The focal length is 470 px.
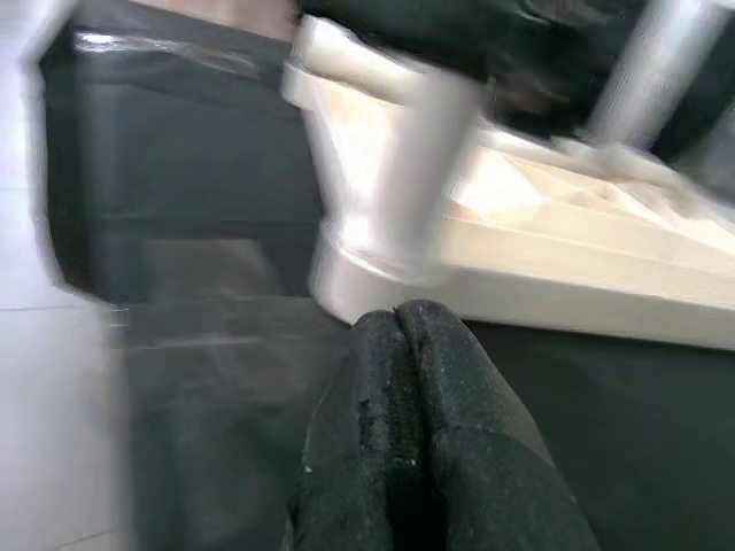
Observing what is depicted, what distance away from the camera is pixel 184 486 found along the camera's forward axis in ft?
0.42

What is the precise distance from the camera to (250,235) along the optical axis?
24.6 centimetres

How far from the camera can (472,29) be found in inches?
4.82

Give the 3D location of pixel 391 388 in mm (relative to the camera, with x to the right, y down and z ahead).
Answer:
(2, 16, 67)

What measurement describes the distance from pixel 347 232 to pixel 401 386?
118 millimetres

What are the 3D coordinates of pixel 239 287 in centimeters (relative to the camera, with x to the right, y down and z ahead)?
(-6.1, 0.5, 21.1)

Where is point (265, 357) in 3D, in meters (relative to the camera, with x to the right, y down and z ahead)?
(-0.042, 0.031, 0.181)

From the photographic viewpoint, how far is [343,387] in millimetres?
70

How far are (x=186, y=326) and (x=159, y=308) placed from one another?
0.01 metres

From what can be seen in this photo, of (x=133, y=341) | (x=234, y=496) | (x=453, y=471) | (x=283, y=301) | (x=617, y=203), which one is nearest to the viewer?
(x=453, y=471)

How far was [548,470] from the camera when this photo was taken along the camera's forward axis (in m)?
0.06

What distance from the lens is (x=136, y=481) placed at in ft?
0.41

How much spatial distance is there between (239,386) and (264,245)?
0.10m

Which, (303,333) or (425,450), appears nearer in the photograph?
(425,450)

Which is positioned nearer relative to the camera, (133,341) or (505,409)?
(505,409)

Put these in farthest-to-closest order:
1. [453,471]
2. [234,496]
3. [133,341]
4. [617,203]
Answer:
[617,203], [133,341], [234,496], [453,471]

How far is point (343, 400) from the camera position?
67 mm

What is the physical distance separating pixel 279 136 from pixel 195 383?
9.63 inches

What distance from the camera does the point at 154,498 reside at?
124 mm

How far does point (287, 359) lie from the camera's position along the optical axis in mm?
184

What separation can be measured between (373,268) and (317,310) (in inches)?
1.96

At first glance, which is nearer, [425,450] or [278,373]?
[425,450]
